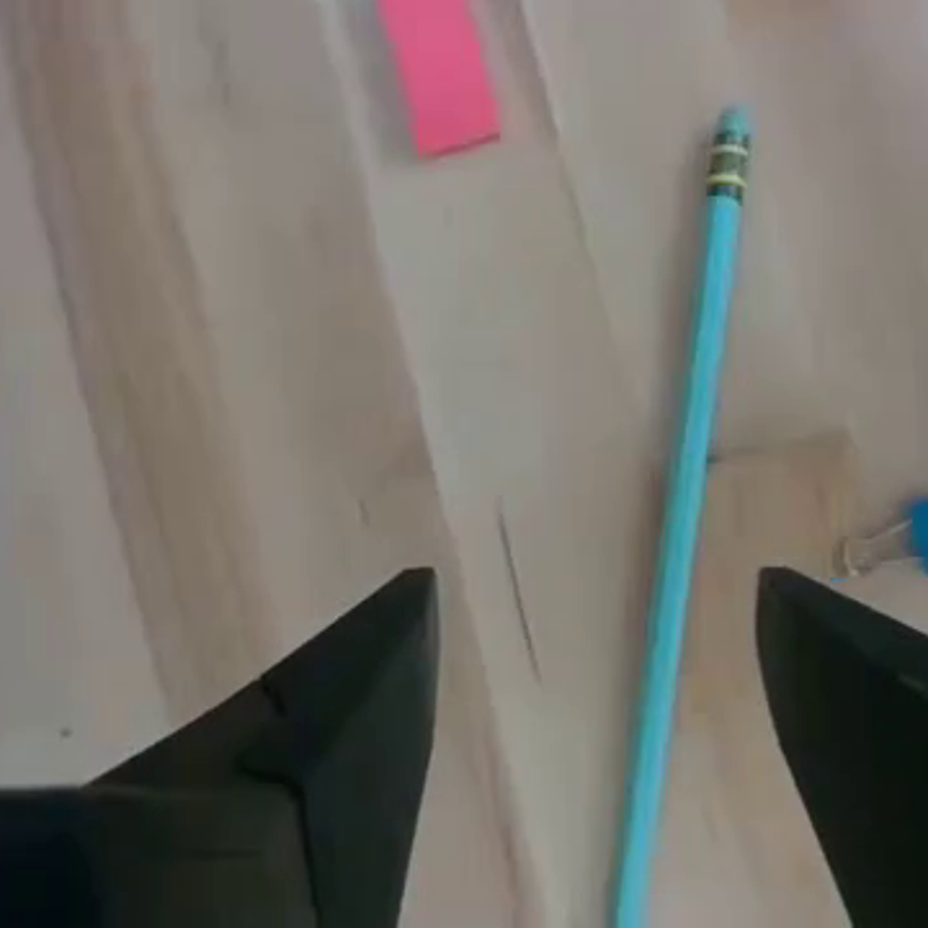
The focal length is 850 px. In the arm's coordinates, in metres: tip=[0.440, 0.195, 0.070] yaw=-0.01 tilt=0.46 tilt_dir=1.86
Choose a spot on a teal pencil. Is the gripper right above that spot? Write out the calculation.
Teal pencil: pixel (679, 491)
Spot straight below the gripper: (637, 577)
Error right in the picture ≈ 0.010 m
Error up in the picture ≈ 0.019 m
Picture right, in the arm's axes = (cos(yaw), sin(yaw)) = (cos(-0.01), sin(-0.01)) = (1.000, -0.010)
Picture up, in the arm's axes = (-sin(yaw), cos(yaw)) = (0.010, 1.000)
Move = error right × picture right + error up × picture up = 0.010 × (1.000, -0.010) + 0.019 × (0.010, 1.000) = (0.010, 0.019) m
Goal = tip + move = (0.440, 0.195) + (0.010, 0.019) = (0.450, 0.214) m
Length of the move = √(0.010² + 0.019²) = 0.021 m
Lined up (within 0.02 m)? 0.021 ≥ 0.02, so no
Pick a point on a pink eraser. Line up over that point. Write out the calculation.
Pink eraser: pixel (434, 73)
Spot straight below the gripper: (637, 577)
Error right in the picture ≈ -0.045 m
Error up in the picture ≈ 0.116 m
Picture right, in the arm's axes = (cos(yaw), sin(yaw)) = (cos(-0.01), sin(-0.01)) = (1.000, -0.010)
Picture up, in the arm's axes = (-sin(yaw), cos(yaw)) = (0.010, 1.000)
Move = error right × picture right + error up × picture up = -0.045 × (1.000, -0.010) + 0.116 × (0.010, 1.000) = (-0.044, 0.116) m
Goal = tip + move = (0.440, 0.195) + (-0.044, 0.116) = (0.396, 0.311) m
Length of the move = √((-0.044)² + 0.116²) = 0.124 m
Lined up already (within 0.02 m)? 0.124 ≥ 0.02, so no
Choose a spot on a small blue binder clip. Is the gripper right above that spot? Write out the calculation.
Small blue binder clip: pixel (924, 537)
Spot straight below the gripper: (637, 577)
Error right in the picture ≈ 0.060 m
Error up in the picture ≈ 0.010 m
Picture right, in the arm's axes = (cos(yaw), sin(yaw)) = (cos(-0.01), sin(-0.01)) = (1.000, -0.010)
Picture up, in the arm's axes = (-sin(yaw), cos(yaw)) = (0.010, 1.000)
Move = error right × picture right + error up × picture up = 0.060 × (1.000, -0.010) + 0.010 × (0.010, 1.000) = (0.060, 0.009) m
Goal = tip + move = (0.440, 0.195) + (0.060, 0.009) = (0.500, 0.204) m
Length of the move = √(0.060² + 0.009²) = 0.061 m
Lined up (within 0.02 m)? 0.061 ≥ 0.02, so no
